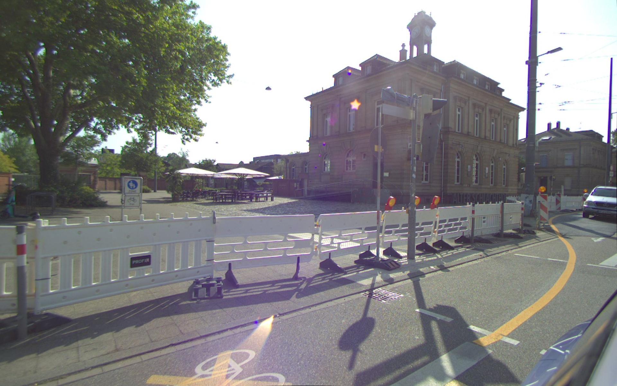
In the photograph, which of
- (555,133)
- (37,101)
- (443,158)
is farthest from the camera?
(555,133)

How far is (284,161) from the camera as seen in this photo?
1878 inches

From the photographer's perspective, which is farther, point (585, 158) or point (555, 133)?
point (555, 133)

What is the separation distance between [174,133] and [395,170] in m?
18.0

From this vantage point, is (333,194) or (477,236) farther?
(333,194)

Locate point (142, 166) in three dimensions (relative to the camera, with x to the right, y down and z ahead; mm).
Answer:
(-22575, -3023, 44373)

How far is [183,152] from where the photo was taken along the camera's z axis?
7383 cm

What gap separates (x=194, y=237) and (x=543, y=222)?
44.0 feet

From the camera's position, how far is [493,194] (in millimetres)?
30630

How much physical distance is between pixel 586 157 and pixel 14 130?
7445 cm

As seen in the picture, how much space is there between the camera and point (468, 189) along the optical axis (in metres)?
28.6

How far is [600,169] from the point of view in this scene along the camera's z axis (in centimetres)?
5416

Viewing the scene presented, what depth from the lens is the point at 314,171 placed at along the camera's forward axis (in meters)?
32.9

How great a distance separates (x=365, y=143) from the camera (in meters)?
27.2

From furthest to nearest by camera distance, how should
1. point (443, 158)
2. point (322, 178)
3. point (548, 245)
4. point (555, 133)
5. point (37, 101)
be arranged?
1. point (555, 133)
2. point (322, 178)
3. point (443, 158)
4. point (37, 101)
5. point (548, 245)

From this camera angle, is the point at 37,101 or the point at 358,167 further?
the point at 358,167

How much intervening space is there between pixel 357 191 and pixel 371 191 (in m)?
1.50

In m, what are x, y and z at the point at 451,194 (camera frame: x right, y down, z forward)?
(12.32, 0.41, 26.77)

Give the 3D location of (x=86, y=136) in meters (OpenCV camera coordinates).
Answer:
(-21.94, -5.09, 32.10)

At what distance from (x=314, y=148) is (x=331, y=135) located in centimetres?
302

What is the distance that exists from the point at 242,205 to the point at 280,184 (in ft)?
53.8

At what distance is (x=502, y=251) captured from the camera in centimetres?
798

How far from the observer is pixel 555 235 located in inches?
422
